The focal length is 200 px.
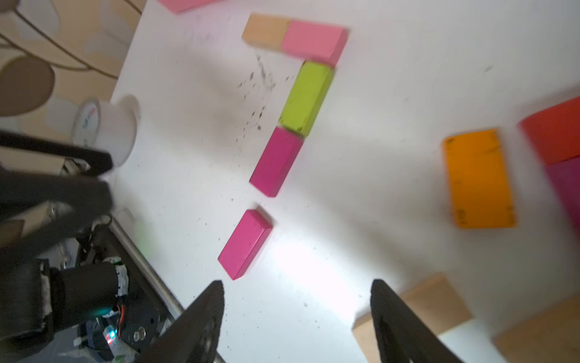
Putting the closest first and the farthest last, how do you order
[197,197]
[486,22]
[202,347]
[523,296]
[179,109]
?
[202,347] < [523,296] < [486,22] < [197,197] < [179,109]

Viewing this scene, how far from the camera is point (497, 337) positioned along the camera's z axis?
12.5 cm

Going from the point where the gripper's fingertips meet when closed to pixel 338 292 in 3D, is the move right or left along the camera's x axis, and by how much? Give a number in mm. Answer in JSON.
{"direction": "right", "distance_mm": 37}

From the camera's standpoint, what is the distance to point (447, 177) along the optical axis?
150 mm

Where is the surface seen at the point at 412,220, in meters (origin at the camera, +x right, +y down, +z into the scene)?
(0.091, 0.029, 0.155)

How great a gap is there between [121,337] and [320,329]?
26.9 cm

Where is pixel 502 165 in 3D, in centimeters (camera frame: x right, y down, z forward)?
(13.3, -0.8, 12.8)

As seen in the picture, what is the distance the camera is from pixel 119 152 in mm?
321

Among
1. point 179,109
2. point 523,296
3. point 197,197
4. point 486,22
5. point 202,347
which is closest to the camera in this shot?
point 202,347

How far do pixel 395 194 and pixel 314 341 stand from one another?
0.439 ft

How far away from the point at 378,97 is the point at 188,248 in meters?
0.256

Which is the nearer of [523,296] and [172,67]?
[523,296]

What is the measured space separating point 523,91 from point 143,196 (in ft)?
1.355

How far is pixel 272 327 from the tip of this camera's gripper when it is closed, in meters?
0.124

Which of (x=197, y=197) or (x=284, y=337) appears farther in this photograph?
(x=197, y=197)

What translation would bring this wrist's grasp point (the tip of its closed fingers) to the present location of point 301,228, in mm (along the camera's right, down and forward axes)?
(7, -7, 96)

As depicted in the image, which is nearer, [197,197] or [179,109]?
[197,197]

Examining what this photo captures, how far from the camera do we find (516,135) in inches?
5.41

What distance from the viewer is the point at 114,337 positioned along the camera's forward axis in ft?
0.849

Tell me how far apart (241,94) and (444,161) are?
0.215m

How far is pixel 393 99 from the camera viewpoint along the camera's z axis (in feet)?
0.568

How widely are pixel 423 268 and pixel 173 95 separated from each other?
0.356 metres

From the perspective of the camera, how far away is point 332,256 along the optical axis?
0.176 meters

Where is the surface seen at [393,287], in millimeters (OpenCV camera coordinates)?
(77, 77, 155)

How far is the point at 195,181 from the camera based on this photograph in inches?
10.03

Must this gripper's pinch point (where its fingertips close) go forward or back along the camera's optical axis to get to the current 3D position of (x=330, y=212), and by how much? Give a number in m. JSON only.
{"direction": "forward", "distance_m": 0.086}

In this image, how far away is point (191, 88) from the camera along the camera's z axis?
0.931ft
